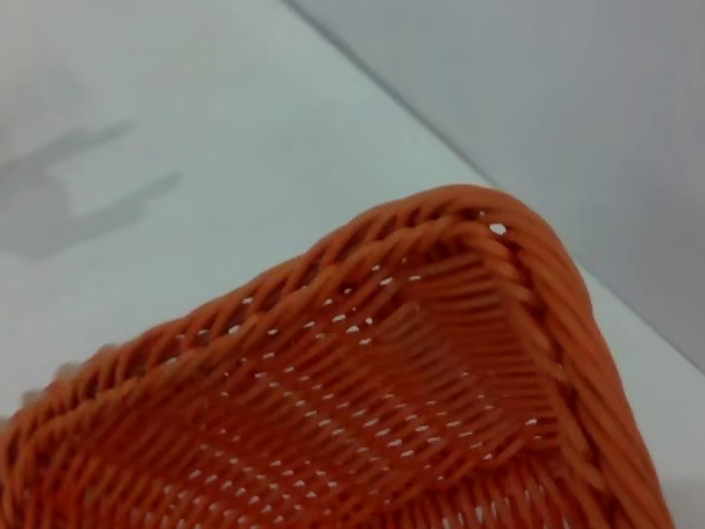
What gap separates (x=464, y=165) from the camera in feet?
1.668

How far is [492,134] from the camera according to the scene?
46.2cm

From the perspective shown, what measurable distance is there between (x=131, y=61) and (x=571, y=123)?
0.338 metres

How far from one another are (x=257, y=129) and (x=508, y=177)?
16.0 centimetres

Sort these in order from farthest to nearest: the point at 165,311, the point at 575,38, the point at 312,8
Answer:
the point at 312,8
the point at 165,311
the point at 575,38

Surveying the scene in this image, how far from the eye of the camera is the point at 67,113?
0.604 m

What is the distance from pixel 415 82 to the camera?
20.25 inches

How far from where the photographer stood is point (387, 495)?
0.375m

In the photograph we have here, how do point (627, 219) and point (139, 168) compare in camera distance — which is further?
point (139, 168)

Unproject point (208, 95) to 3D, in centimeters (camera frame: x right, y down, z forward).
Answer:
(-8.6, -10.1, 59.1)

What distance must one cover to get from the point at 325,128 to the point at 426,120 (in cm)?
5.9

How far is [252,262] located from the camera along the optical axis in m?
0.491

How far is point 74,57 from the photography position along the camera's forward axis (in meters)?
0.643

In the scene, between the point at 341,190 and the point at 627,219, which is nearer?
the point at 627,219

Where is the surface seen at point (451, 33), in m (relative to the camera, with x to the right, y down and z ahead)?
(0.045, -0.105, 0.444)

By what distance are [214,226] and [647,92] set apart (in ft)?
0.831

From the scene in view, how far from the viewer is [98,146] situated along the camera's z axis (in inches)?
22.72

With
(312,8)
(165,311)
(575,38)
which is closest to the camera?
(575,38)

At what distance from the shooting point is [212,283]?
0.487 m

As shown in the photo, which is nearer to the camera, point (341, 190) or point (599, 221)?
point (599, 221)

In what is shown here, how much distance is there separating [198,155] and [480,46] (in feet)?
0.638

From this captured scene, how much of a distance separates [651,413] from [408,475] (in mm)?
103

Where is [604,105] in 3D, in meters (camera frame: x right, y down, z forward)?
(0.093, -0.059, 0.360)
